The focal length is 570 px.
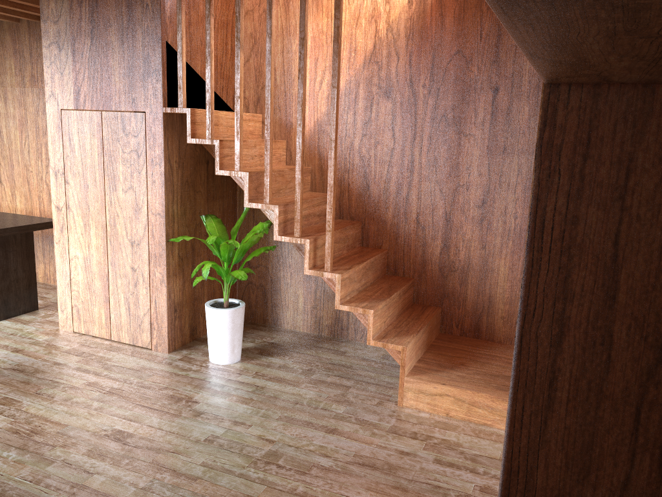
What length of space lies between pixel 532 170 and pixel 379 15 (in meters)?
1.40

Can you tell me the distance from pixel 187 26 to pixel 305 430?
3.08m

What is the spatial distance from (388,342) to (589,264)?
2.90 meters

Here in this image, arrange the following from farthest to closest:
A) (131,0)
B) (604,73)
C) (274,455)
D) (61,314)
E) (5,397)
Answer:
(61,314), (131,0), (5,397), (274,455), (604,73)

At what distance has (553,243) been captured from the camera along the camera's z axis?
0.34 m

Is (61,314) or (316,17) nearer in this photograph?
(316,17)

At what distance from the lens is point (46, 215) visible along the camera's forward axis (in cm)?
519

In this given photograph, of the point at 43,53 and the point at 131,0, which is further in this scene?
the point at 43,53

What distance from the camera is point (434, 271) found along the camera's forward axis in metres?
3.86

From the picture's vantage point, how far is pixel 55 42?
12.3ft

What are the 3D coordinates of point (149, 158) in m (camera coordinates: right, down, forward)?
(-1.20, -0.59, 3.60)

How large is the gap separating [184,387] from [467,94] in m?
2.46

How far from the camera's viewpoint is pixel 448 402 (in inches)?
122

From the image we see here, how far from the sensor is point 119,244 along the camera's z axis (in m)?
3.82

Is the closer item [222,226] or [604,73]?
[604,73]

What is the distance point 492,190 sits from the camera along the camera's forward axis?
3620mm

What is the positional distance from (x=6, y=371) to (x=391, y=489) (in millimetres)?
2454

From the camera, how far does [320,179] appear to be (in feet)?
13.4

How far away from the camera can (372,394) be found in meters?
3.34

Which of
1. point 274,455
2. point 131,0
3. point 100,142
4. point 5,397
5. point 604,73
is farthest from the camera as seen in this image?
point 100,142

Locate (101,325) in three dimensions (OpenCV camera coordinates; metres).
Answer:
(-1.67, 0.51, 4.01)

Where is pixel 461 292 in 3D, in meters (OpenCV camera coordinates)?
(0.81, 0.27, 3.81)

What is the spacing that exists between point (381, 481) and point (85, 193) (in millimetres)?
2715
